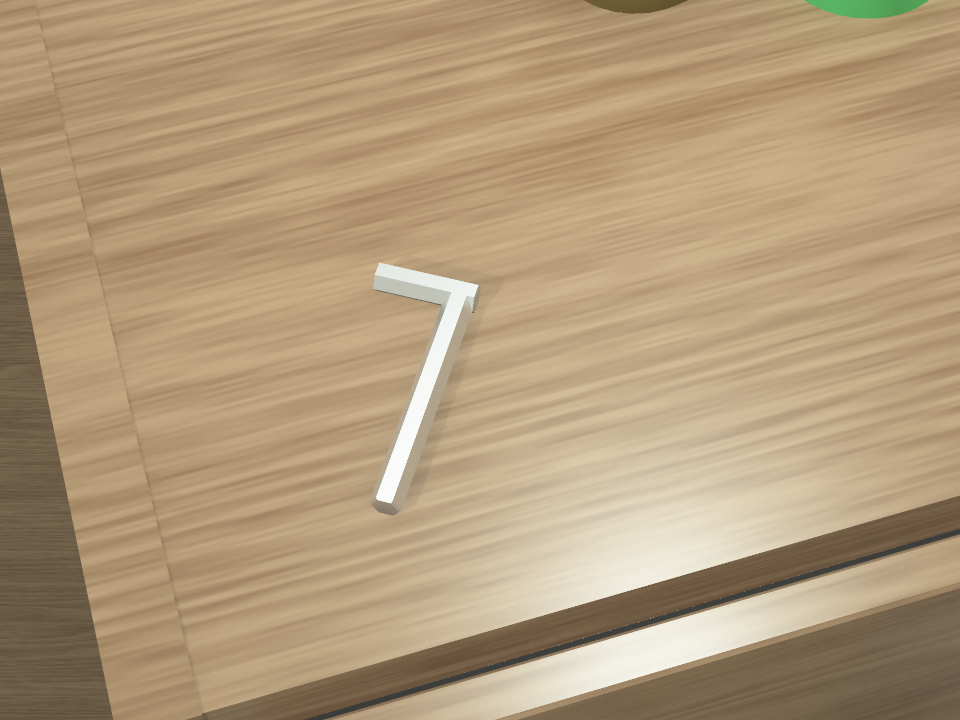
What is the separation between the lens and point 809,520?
0.371 meters

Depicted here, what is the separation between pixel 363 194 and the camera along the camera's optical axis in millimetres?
421

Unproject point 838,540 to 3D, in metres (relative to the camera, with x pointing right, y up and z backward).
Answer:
(0.075, -0.038, -0.373)

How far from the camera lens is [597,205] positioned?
0.418 meters

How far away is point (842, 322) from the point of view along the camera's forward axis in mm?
398

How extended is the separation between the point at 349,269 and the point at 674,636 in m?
0.111

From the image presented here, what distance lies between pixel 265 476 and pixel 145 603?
37 mm

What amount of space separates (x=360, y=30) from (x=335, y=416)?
11.6 cm

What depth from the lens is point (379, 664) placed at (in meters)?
0.355

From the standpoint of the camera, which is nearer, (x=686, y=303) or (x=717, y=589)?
(x=717, y=589)

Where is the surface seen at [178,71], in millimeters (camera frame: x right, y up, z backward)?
(-75, 72, -443)

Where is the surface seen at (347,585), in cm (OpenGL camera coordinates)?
(-2.7, -4.6, -36.3)

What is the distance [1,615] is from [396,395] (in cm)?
130.1

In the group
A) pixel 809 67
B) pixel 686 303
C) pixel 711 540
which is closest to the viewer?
pixel 711 540

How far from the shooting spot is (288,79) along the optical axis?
17.38 inches

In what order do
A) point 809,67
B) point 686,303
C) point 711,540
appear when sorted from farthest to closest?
point 809,67 > point 686,303 > point 711,540

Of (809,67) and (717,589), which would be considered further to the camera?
(809,67)

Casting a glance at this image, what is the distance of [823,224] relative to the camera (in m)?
0.414

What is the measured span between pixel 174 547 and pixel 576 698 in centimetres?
8.9

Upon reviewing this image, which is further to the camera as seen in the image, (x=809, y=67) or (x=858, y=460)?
(x=809, y=67)

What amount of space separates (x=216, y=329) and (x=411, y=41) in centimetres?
9.8

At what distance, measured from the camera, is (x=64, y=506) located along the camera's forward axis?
1664 mm

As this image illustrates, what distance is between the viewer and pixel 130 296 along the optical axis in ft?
1.328
